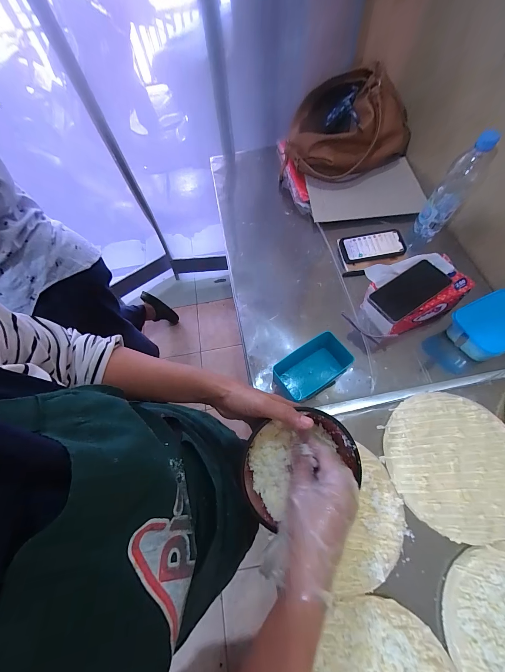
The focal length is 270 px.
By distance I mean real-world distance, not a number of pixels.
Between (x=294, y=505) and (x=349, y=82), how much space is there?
93.3 centimetres

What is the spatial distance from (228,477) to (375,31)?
1166 mm

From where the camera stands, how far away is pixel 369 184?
2.671 ft

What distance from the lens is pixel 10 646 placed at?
13.2 cm

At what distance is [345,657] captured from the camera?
32.3 centimetres

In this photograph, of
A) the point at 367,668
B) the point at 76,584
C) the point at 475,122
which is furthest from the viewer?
the point at 475,122

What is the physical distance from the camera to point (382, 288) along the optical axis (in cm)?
56.5

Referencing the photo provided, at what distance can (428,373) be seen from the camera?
61.7 cm

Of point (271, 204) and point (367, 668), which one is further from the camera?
point (271, 204)

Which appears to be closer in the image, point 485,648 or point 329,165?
point 485,648

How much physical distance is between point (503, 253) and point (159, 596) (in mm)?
917

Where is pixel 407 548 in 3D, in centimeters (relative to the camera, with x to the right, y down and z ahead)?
(22.4, 30.7, 38.6)

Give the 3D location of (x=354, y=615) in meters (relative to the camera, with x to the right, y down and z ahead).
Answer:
(0.131, 0.357, 0.341)

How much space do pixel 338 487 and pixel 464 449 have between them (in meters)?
0.28

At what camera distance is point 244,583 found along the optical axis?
3.132ft

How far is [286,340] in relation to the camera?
601 mm

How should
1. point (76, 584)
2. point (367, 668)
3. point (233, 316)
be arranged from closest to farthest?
1. point (76, 584)
2. point (367, 668)
3. point (233, 316)

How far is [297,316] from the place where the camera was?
0.63m

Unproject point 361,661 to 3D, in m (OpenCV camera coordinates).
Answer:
(0.131, 0.391, 0.321)

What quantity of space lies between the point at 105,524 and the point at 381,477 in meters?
0.38

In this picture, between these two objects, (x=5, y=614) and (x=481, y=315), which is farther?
(x=481, y=315)

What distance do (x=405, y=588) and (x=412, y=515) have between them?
0.295 feet

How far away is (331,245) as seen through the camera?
0.74 metres
